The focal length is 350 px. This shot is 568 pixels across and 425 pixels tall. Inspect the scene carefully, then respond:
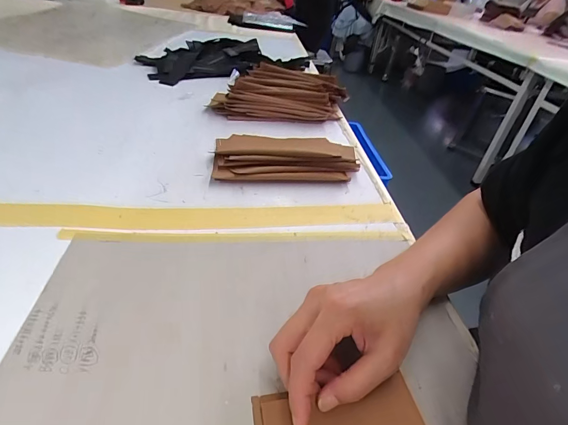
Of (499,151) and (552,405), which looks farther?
(499,151)

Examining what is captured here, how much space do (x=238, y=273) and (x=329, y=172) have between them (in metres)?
0.22

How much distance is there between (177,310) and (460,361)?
0.24 meters

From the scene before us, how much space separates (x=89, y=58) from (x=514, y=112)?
6.735ft

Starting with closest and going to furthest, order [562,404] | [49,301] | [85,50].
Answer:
[562,404] → [49,301] → [85,50]

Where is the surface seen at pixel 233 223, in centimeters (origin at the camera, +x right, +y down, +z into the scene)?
(-6.0, 1.3, 41.3)

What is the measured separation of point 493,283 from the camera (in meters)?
0.23

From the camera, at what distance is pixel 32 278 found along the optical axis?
0.32 m

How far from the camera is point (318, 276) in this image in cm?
35.3

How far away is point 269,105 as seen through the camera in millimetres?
640

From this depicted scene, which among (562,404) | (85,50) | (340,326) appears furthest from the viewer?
(85,50)

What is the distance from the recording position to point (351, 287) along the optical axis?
26.2 centimetres

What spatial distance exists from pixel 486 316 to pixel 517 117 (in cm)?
212.6

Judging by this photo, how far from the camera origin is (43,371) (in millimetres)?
252

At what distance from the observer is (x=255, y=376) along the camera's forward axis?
10.47 inches

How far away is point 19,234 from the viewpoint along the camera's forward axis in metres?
0.36

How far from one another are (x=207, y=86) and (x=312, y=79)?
319 mm

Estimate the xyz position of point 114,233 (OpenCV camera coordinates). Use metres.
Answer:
(-0.181, 0.022, 0.373)

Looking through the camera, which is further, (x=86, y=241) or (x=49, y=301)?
(x=86, y=241)

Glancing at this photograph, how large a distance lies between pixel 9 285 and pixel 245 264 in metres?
0.21

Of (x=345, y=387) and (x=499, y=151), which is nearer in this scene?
(x=345, y=387)

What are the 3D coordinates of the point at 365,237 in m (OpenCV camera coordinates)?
(0.094, 0.029, 0.406)

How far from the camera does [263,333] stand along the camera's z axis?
0.969ft
